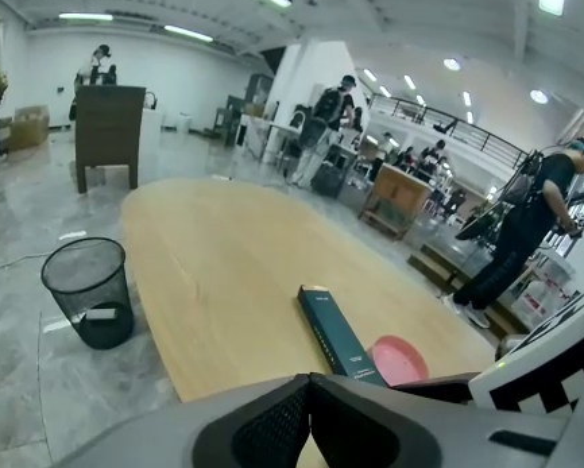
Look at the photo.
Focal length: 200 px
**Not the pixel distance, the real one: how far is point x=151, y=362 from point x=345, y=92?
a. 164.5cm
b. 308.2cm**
b

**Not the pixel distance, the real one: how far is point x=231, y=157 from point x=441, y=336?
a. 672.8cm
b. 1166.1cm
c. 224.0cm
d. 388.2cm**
d

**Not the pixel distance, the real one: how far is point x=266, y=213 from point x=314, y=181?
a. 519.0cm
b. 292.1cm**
b

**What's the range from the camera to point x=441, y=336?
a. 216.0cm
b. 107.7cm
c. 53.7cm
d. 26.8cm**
d

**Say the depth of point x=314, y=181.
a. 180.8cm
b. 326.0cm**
b

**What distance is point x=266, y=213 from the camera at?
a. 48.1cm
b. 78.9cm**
a

